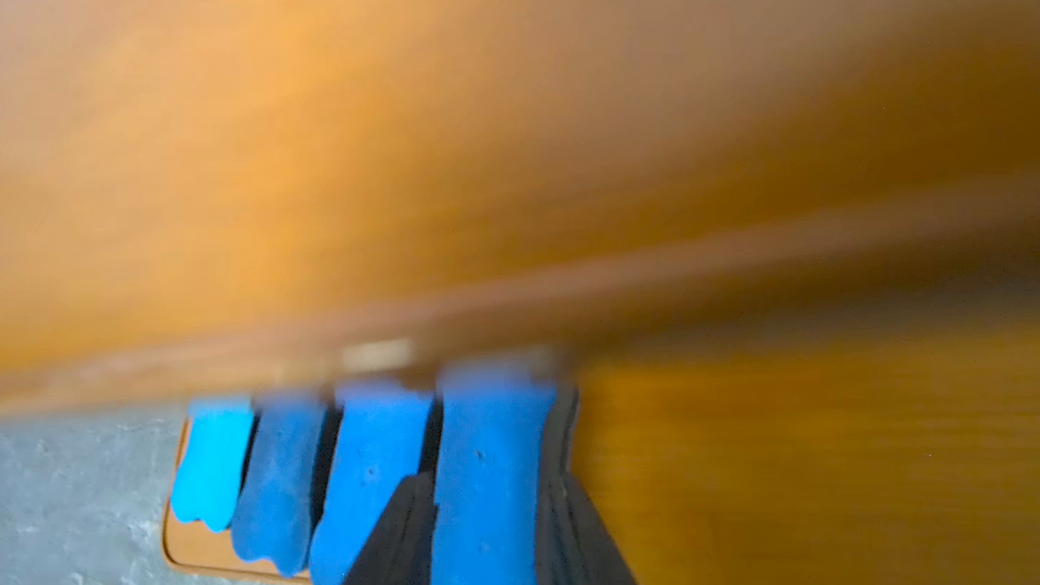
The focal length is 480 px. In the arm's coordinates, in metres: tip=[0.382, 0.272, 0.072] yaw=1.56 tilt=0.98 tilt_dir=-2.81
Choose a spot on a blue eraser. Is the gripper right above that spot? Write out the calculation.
Blue eraser: at (488, 521)
Where the gripper would land: (542, 500)
Gap right in the image: about -0.013 m
Gap up in the image: about -0.004 m
Image right, in the arm's axes = (cos(yaw), sin(yaw)) = (cos(1.56), sin(1.56)) = (0.011, 1.000)
Image up, in the arm's axes = (-sin(yaw), cos(yaw)) = (-1.000, 0.011)
Move = gap right * image right + gap up * image up = -0.013 * (0.011, 1.000) + (-0.004) * (-1.000, 0.011) = (0.004, -0.013) m
Target = tip + move = (0.382, 0.272) + (0.004, -0.013) = (0.386, 0.259) m
Length of the move = sqrt(0.004^2 + (-0.013)^2) = 0.014 m
Lined up (within 0.02 m)? 0.014 < 0.02, so yes
